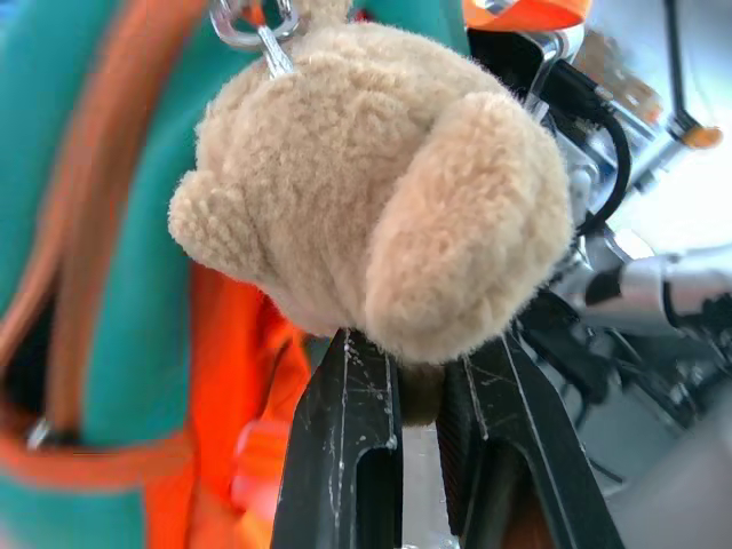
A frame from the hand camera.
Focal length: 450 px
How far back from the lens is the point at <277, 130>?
7.0 centimetres.
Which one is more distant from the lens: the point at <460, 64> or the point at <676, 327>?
The point at <676, 327>.
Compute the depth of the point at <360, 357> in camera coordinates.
6.6 centimetres.
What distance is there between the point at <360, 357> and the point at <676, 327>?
32.9 centimetres.
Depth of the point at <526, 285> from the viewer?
6.2 centimetres.
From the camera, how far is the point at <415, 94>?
6.6 centimetres.
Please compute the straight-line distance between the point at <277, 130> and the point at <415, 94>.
2.2 centimetres.
